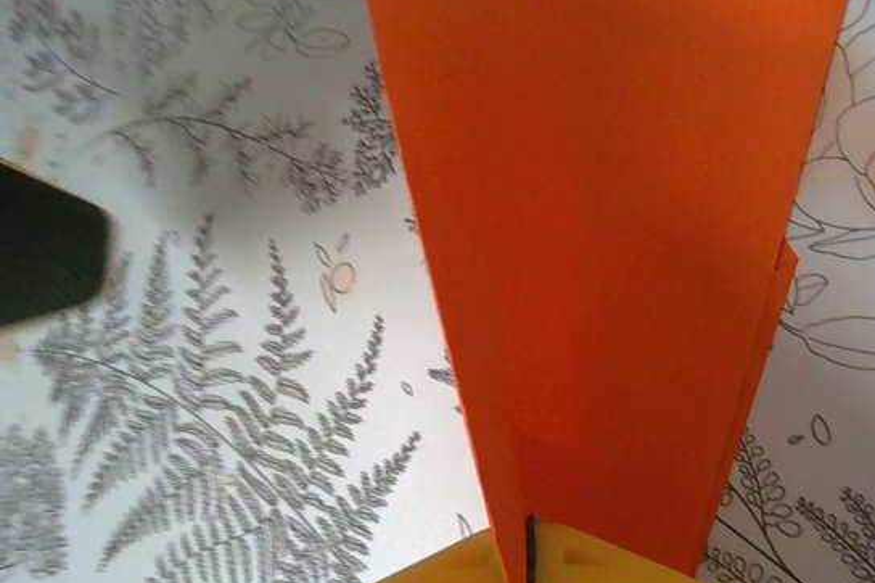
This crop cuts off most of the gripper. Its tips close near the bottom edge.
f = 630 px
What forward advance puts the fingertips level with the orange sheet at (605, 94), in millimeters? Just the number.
56
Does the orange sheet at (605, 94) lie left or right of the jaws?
right
